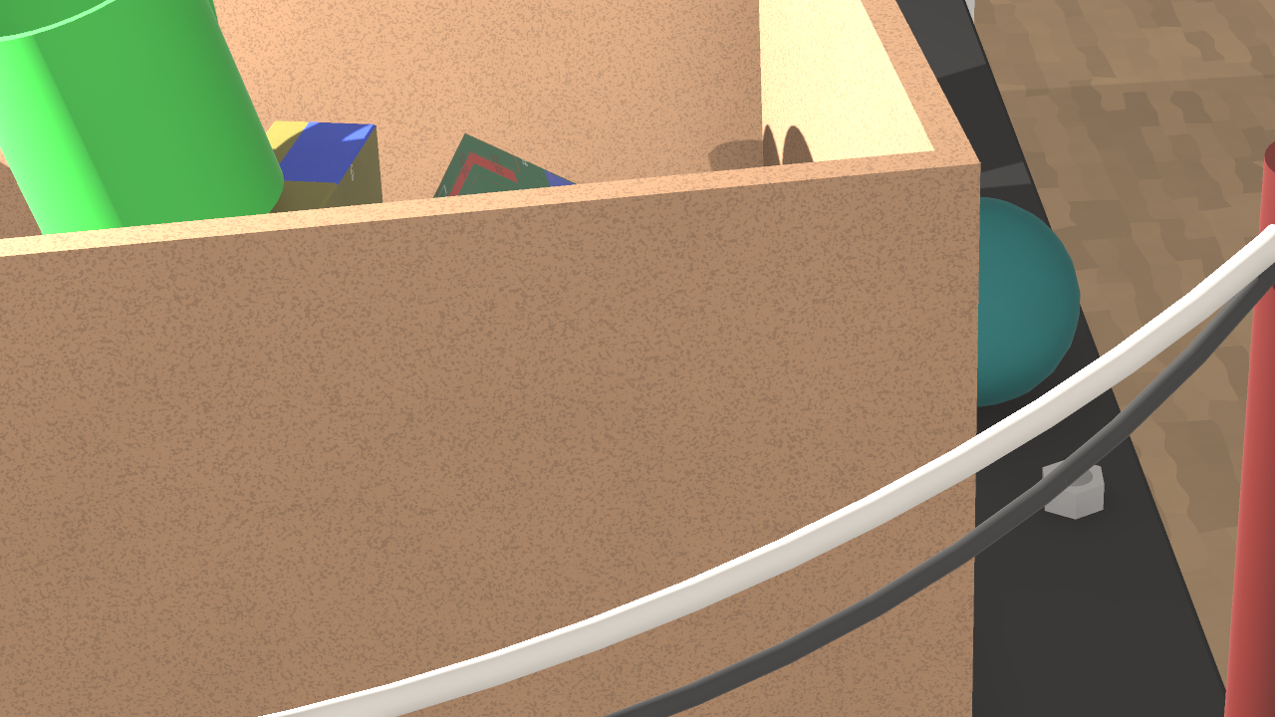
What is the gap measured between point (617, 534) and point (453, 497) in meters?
0.042

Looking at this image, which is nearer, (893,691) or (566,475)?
(566,475)

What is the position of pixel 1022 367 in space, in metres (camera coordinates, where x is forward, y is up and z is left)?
(0.948, -0.003, -0.131)

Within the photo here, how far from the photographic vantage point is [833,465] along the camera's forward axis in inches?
27.14

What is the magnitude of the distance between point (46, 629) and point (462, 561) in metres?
0.104

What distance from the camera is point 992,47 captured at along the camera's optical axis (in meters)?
2.980

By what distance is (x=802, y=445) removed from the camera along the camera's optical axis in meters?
0.685

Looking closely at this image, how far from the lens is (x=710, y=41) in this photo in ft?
3.106

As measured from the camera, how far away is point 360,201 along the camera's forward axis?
34.93 inches

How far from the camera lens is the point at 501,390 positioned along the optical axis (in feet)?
2.191

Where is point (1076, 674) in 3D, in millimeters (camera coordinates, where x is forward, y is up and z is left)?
(844, -96, -133)

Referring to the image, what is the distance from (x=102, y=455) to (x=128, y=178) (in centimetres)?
15.8

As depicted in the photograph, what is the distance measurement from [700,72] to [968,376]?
0.969 feet

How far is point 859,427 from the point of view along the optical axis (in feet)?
2.247

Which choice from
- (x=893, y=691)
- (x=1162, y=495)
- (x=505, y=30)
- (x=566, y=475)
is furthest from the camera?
(x=1162, y=495)

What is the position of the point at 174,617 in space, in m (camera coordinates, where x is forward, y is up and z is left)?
(0.689, -0.064, 0.114)

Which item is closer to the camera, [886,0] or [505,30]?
[886,0]

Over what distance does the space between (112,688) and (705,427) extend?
0.535 feet

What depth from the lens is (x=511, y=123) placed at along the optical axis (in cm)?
95.3

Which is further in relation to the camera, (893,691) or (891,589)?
(893,691)

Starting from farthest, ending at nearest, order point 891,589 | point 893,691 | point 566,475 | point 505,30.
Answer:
point 505,30 → point 893,691 → point 566,475 → point 891,589

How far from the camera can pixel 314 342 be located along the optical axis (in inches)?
25.80

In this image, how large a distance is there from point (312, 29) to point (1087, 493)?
29.9 centimetres
